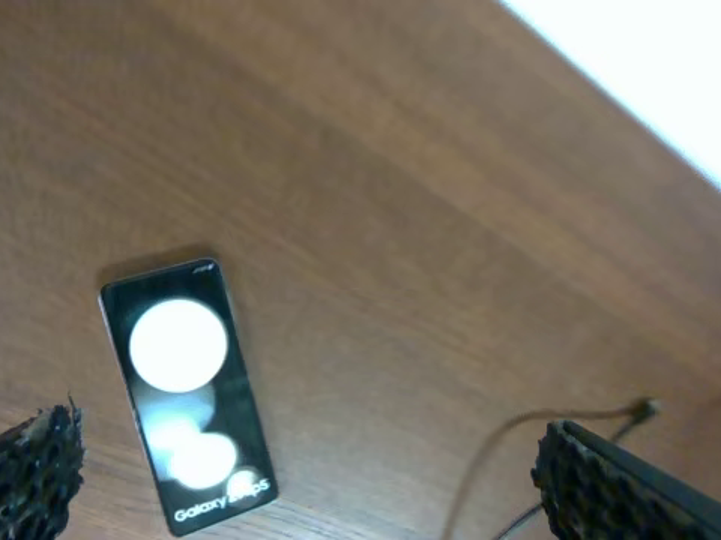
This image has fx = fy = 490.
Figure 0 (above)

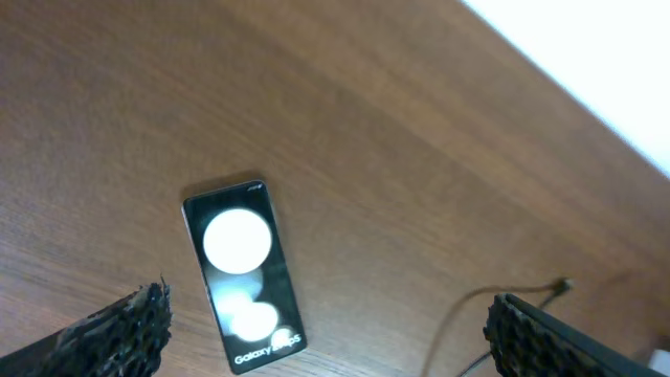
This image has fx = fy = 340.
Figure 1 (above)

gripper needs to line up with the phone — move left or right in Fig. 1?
left

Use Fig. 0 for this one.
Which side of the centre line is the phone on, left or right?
left

